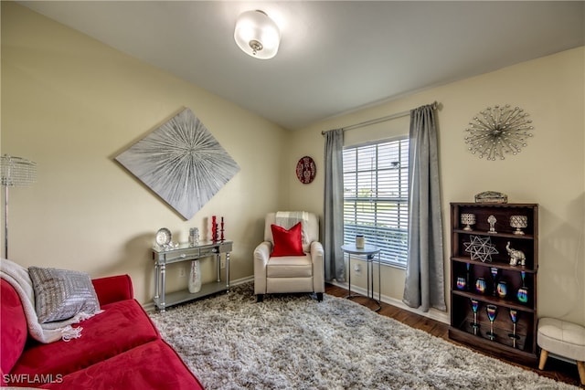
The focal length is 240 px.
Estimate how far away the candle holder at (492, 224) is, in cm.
202.0
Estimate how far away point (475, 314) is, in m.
2.06
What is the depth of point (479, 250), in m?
2.12
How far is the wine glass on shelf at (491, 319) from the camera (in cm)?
196.6
